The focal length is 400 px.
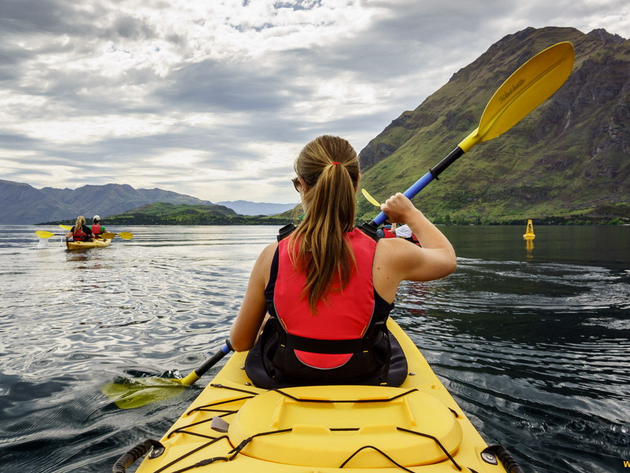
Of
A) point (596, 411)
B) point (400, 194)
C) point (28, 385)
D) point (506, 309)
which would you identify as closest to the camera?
point (400, 194)

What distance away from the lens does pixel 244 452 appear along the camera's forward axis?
2262 mm

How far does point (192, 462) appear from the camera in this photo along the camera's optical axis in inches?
90.9

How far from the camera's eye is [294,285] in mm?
2846

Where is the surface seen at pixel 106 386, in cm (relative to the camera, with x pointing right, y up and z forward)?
(-316, -228, 615)

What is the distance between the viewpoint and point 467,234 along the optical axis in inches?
2374

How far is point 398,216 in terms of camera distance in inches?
131

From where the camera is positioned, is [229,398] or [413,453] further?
[229,398]

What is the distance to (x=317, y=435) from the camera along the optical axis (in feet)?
7.45

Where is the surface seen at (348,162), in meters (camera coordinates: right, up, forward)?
(0.27, 0.58, 3.14)

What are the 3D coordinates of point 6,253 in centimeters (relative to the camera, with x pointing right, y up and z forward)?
(-2231, -127, 2949)

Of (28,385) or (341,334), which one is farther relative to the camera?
(28,385)

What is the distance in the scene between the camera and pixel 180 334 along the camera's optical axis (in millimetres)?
9251

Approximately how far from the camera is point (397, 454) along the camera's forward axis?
2130 mm

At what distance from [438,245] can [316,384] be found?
1421 mm

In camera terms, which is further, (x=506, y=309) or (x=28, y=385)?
(x=506, y=309)

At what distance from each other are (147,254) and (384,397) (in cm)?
2910

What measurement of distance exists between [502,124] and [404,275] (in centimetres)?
400

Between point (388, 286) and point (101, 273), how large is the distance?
61.7 feet

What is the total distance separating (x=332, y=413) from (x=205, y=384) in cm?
420

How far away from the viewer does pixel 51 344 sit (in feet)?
27.0

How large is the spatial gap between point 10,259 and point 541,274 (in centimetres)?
2935

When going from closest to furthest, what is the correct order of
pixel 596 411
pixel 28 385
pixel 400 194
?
pixel 400 194, pixel 596 411, pixel 28 385
